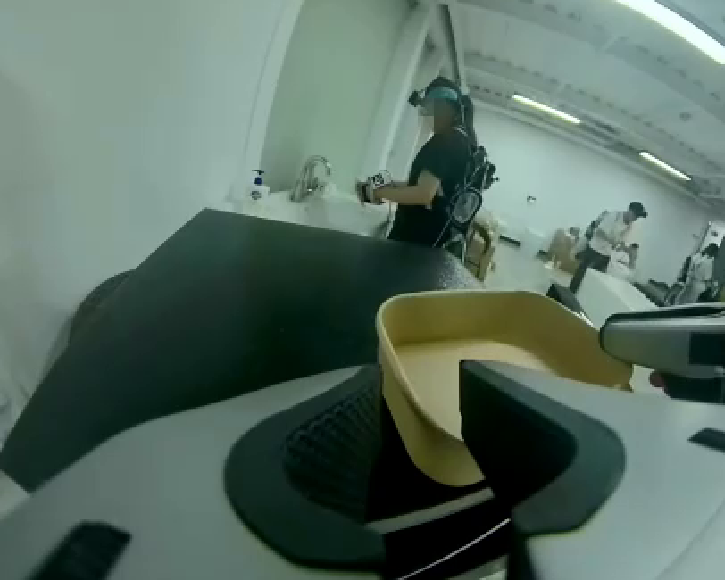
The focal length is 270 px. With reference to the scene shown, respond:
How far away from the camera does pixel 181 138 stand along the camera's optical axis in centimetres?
66.3

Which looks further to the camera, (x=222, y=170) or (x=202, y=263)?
(x=222, y=170)

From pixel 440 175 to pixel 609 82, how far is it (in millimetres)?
3154

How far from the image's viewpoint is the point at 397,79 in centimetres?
187.0

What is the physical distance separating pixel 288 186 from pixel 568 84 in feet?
12.505

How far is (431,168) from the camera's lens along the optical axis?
98.4cm

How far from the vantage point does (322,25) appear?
37.30 inches

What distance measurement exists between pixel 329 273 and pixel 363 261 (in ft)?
0.206

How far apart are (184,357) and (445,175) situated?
104.4 cm

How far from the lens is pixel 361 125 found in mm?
1908

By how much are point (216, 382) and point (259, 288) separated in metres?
0.099

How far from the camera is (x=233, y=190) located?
3.171ft

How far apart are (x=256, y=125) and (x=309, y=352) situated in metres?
1.031

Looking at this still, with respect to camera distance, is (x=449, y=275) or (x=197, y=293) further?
(x=449, y=275)

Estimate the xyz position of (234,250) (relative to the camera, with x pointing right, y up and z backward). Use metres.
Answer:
(-0.132, 0.037, -0.271)

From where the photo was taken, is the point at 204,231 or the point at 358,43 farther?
the point at 358,43

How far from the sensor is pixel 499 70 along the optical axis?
99.90 inches

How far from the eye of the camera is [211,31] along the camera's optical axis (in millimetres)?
517

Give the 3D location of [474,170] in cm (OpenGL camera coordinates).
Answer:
(43.6, 47.1, -92.8)

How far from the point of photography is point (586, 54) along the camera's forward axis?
1.425 m

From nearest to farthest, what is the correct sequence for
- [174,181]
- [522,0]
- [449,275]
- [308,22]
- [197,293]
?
[197,293]
[449,275]
[174,181]
[308,22]
[522,0]

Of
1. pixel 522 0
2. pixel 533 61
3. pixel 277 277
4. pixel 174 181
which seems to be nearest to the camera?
pixel 277 277

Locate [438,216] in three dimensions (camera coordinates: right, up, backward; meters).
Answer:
(0.311, 0.302, -1.052)
